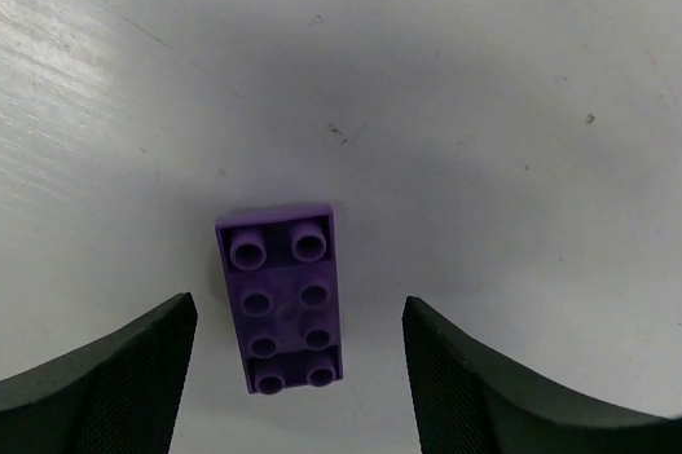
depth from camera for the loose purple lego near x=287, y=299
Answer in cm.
14.8
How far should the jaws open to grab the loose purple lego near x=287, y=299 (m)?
0.032
